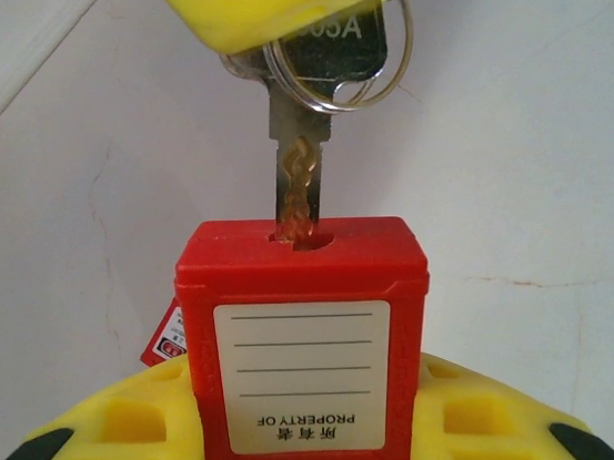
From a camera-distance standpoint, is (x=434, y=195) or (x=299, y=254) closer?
(x=299, y=254)

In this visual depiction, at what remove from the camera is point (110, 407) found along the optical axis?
6.8 centimetres

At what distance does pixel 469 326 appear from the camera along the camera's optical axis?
0.226 meters

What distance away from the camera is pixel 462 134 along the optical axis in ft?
0.918

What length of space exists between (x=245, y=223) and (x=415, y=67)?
0.286m

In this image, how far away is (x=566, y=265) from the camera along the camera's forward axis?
223mm

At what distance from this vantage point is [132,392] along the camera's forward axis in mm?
72

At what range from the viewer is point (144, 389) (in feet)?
0.241

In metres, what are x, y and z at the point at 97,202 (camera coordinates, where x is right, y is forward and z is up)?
(-0.182, 0.374, 0.024)

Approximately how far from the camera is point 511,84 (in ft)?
0.934

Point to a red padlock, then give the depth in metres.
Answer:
(301, 341), 0.067 metres

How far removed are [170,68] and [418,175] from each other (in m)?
0.290

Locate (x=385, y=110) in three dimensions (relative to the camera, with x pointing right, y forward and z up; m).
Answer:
(0.056, 0.311, 0.086)

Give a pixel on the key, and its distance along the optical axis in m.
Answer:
(301, 184), 0.069 m

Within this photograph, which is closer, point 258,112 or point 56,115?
point 258,112

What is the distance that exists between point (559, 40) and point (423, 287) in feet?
0.989

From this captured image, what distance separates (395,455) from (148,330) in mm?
266

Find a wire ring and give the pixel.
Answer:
(393, 58)

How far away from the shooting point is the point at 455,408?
6.9 cm

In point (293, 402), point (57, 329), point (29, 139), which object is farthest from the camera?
point (29, 139)
